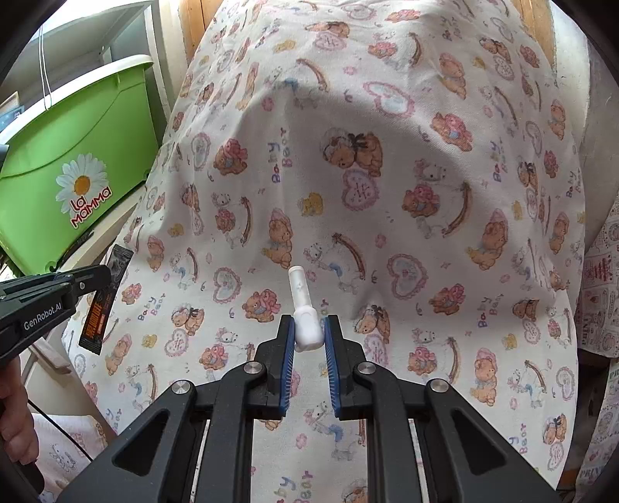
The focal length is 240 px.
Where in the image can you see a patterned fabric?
[600, 290]

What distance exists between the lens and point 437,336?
6.35 inches

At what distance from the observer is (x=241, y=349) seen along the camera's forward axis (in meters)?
0.171

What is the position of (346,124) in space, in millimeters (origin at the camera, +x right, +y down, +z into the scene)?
(22, -80, 123)

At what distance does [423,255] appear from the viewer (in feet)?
0.510

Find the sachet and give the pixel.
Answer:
(101, 306)

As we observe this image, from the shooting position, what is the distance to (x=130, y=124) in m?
0.301

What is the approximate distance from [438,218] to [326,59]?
0.133m

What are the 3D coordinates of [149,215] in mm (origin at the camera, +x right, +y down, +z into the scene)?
(-215, -61, 263)

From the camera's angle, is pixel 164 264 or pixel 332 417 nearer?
pixel 332 417

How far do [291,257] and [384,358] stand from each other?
105mm

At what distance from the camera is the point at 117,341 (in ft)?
0.573

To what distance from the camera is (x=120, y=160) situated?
0.317 metres

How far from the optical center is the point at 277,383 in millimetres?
69

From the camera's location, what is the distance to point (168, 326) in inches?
7.42

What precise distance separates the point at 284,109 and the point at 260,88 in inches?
1.25

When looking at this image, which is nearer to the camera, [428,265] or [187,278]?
[428,265]

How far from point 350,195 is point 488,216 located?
0.095 meters

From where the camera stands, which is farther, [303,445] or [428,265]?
[428,265]
